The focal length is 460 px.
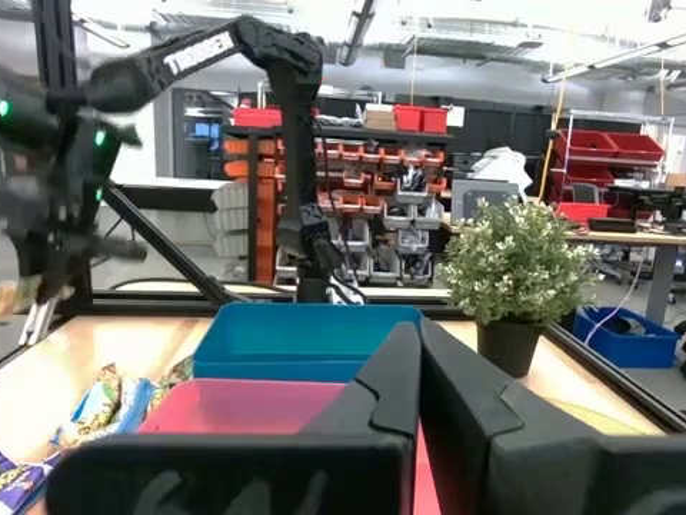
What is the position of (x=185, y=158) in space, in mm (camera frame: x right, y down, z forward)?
(-1456, -922, 4384)

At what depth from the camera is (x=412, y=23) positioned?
4.40 m

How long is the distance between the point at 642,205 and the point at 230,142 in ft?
9.94

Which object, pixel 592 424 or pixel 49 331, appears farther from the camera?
pixel 49 331

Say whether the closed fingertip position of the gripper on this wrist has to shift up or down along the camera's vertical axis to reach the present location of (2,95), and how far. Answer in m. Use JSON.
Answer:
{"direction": "up", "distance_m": 0.172}

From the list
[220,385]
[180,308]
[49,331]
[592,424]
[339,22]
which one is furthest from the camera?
[339,22]

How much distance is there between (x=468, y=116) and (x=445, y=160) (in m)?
2.48

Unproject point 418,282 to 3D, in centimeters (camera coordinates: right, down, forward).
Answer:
(38.3, 12.6, 232.7)

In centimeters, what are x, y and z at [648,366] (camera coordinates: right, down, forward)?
(170.2, 60.9, 246.8)

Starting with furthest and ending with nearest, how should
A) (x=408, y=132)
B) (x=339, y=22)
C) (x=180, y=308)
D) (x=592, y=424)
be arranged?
(x=339, y=22) > (x=408, y=132) > (x=180, y=308) > (x=592, y=424)

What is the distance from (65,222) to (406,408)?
52.5 cm

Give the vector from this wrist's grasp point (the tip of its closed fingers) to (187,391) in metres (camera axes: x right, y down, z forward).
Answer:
(-0.144, 0.091, 0.279)

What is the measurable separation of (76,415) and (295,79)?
1.561 ft

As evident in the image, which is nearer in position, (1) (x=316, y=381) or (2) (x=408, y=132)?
(1) (x=316, y=381)

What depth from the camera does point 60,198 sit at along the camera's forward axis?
1.598ft

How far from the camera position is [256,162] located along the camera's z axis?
2.54 m

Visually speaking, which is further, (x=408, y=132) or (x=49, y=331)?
(x=408, y=132)

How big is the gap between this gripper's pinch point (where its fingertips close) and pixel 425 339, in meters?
0.02

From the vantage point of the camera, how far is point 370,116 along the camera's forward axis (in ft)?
7.43

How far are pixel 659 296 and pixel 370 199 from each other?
1.93 m

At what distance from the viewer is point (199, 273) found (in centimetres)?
73.9

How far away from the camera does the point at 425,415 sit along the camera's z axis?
3.40 inches

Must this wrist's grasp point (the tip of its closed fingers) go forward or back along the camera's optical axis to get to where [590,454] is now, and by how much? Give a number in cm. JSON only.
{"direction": "back", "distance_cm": 7.5}

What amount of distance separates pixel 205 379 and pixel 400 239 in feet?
6.42

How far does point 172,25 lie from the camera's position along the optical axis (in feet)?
14.30

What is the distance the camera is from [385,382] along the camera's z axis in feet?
0.24

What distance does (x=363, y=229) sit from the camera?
2.35 meters
